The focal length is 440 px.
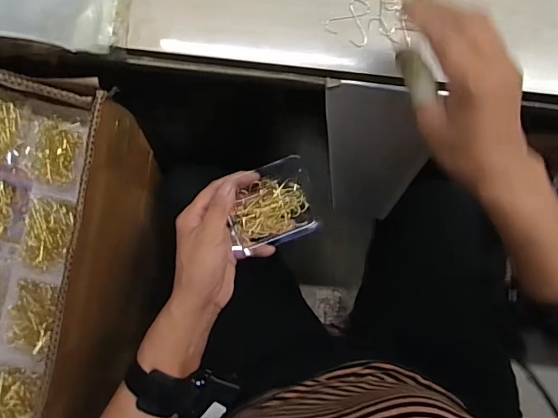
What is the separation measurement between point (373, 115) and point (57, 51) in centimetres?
29.6

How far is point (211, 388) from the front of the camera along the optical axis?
39.6 centimetres

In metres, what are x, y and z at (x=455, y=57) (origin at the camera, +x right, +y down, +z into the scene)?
(0.112, -0.096, 0.280)

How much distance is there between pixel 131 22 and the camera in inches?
15.25

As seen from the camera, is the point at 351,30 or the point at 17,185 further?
the point at 17,185

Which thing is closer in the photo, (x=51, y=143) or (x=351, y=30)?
(x=351, y=30)

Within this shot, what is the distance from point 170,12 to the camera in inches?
15.17

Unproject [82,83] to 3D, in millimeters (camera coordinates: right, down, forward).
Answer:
(-182, -117, 403)

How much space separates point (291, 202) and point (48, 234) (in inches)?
9.40

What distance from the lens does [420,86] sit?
30.3 centimetres

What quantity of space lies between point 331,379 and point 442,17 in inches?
12.99

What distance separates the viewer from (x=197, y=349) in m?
0.398

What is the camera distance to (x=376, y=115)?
41.4 cm

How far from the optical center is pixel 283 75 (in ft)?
1.288

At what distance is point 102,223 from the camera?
44.0cm

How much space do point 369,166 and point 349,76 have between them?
10.4cm

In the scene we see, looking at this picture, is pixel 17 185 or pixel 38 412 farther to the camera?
pixel 17 185

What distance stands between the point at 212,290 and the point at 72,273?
131 mm

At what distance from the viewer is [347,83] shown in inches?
15.46

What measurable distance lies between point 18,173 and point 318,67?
31.3cm

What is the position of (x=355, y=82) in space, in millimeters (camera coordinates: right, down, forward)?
(68, -113, 391)
